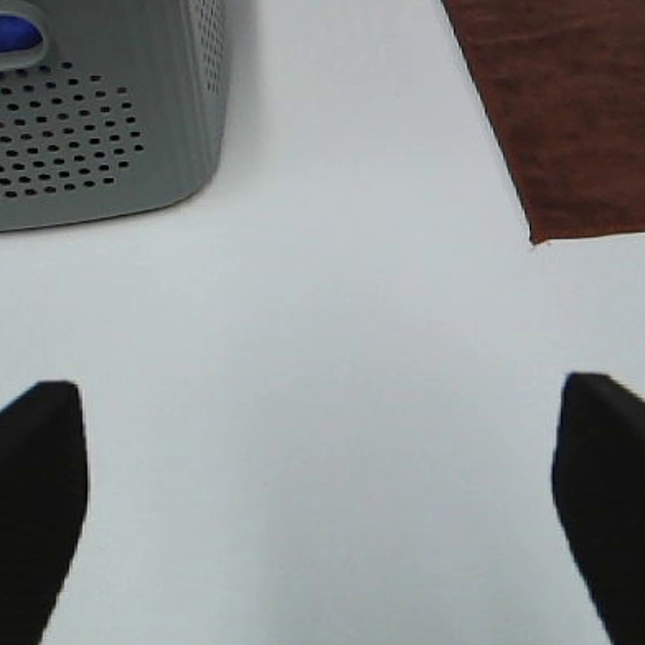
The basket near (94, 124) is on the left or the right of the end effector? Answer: left
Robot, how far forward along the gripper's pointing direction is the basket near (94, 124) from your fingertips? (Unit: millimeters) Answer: 303
